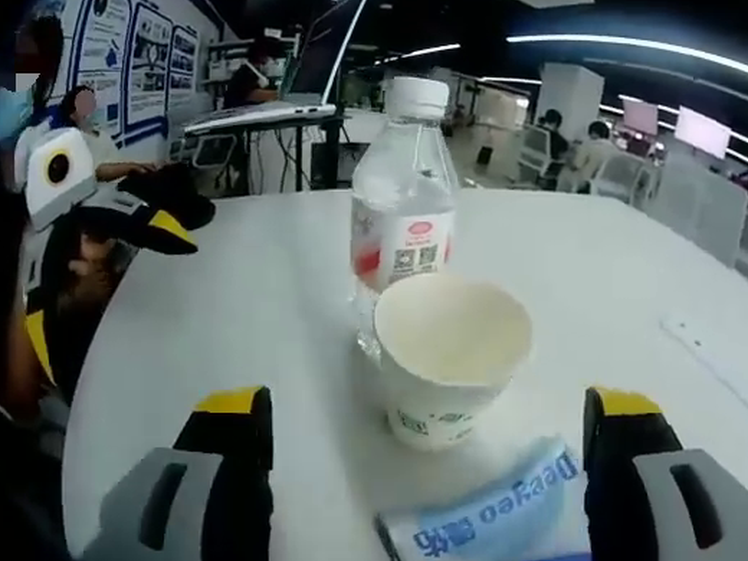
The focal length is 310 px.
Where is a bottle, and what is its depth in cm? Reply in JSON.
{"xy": [404, 179], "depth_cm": 15.3}
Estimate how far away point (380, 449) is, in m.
0.152
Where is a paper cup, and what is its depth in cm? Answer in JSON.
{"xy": [453, 334], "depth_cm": 13.0}
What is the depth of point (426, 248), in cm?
16.5
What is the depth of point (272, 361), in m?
0.195
